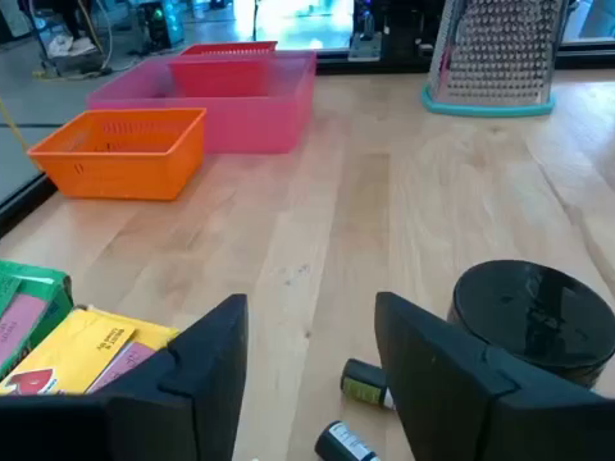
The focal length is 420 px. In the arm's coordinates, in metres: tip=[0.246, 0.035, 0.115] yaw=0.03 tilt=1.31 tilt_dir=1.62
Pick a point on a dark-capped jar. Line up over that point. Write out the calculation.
Dark-capped jar: at (534, 318)
Going straight down, the gripper lands: below the picture
Gap right in the picture ≈ 0.077 m
Gap up in the picture ≈ 0.019 m
Picture right, in the arm's axes = (cos(yaw), sin(yaw)) = (cos(0.03), sin(0.03)) = (1.000, 0.030)
Picture up, in the arm's axes = (-sin(yaw), cos(yaw)) = (-0.030, 1.000)
Move = gap right × picture right + gap up × picture up = 0.077 × (1.000, 0.030) + 0.019 × (-0.030, 1.000) = (0.076, 0.021) m
New position = tip + move = (0.246, 0.035) + (0.076, 0.021) = (0.322, 0.056) m
Length of the move = √(0.076² + 0.021²) = 0.079 m
Lined up already (within 0.02 m)? 0.079 ≥ 0.02, so no
